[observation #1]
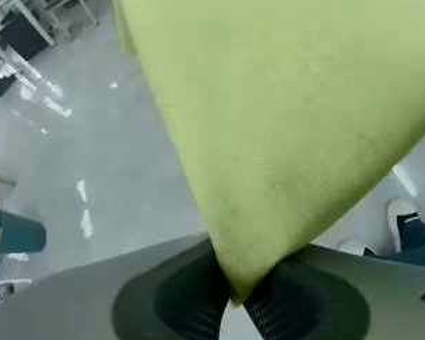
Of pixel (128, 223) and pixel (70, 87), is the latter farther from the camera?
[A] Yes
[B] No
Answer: A
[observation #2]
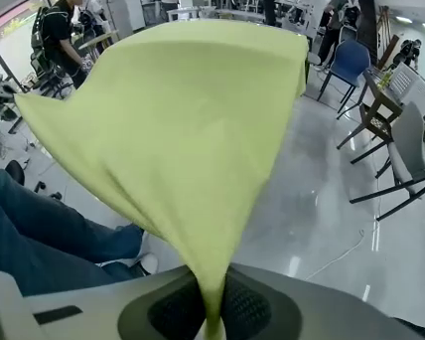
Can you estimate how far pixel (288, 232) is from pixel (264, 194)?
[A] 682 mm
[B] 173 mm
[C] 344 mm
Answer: C
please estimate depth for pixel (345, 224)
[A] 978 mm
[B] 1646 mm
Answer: A
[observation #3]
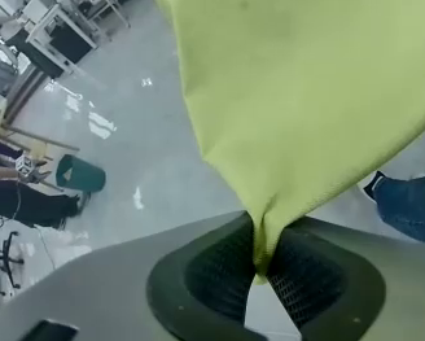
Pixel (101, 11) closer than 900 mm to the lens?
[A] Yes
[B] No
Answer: B
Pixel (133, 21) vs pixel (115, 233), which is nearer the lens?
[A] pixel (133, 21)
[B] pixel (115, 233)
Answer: B
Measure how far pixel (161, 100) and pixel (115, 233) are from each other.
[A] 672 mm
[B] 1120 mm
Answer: B
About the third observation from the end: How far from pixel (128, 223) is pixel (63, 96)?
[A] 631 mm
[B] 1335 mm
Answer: B
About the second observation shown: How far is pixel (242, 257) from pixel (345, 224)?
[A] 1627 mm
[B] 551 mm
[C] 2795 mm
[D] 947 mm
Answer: D
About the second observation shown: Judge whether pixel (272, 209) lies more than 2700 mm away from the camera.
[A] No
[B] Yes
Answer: A
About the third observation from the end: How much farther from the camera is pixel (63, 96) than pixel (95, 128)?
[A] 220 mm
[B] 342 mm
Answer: A
